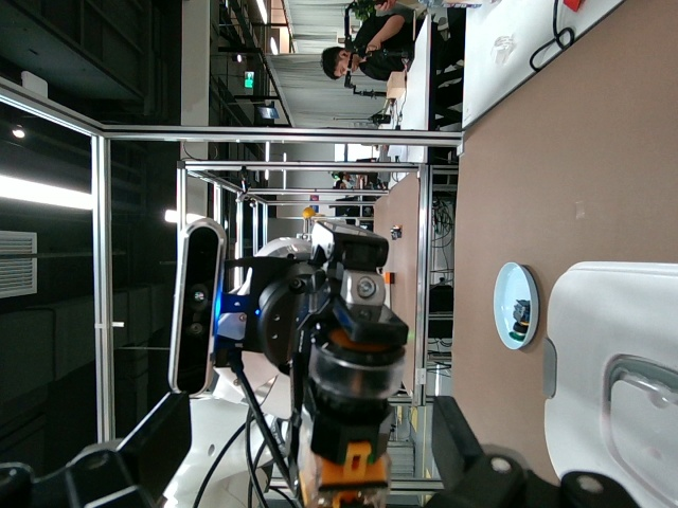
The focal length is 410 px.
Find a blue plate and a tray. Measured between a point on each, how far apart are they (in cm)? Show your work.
Blue plate: pixel (516, 307), depth ≈ 85.9 cm
Tray: pixel (624, 349), depth ≈ 33.3 cm
Difference across the image ≈ 13.9 cm
Depth difference = 85.9 - 33.3 = 52.6 cm
Distance = sqrt(difference across the image^2 + depth difference^2) = sqrt(13.9^2 + 52.6^2) = 54.4 cm
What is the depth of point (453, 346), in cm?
135.6
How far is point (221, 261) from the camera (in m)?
0.261
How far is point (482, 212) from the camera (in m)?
1.128
